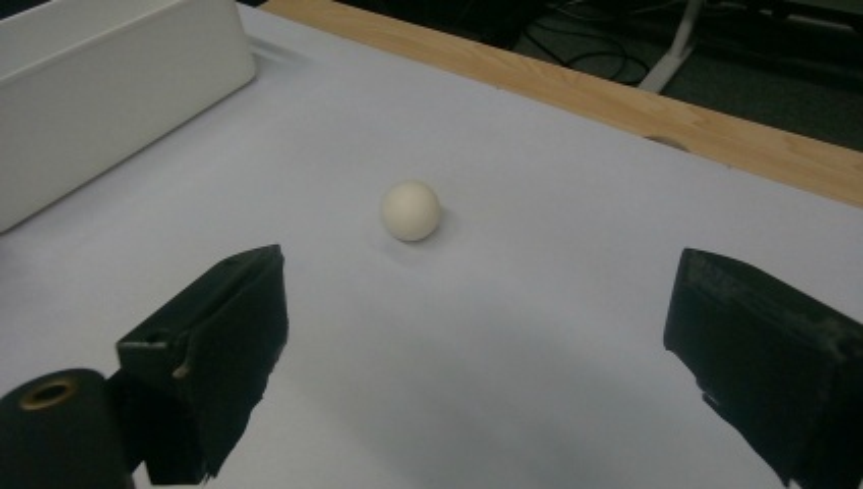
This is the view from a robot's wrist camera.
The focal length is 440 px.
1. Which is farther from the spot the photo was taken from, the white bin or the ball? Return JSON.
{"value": "white bin"}
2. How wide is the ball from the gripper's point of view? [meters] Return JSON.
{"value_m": 0.040}
